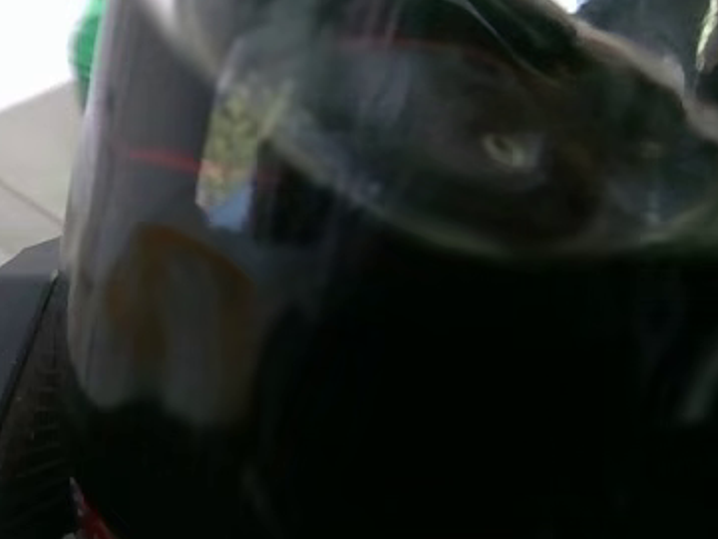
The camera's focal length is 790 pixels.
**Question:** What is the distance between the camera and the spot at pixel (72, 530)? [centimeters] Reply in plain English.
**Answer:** The range from the camera to the spot at pixel (72, 530) is 6.5 cm.

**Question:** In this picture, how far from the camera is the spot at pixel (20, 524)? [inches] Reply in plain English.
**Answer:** The distance from the camera to the spot at pixel (20, 524) is 2.4 in.

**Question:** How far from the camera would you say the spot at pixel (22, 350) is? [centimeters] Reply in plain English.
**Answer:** The spot at pixel (22, 350) appears at a camera distance of 6.5 cm.

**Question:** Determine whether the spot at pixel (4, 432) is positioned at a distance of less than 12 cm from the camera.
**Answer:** yes

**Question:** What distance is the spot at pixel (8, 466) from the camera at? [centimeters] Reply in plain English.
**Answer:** The depth of the spot at pixel (8, 466) is 6.0 cm.

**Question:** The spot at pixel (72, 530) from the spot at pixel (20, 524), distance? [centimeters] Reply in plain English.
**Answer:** The segment joining the spot at pixel (72, 530) and the spot at pixel (20, 524) has a length of 0.5 cm.

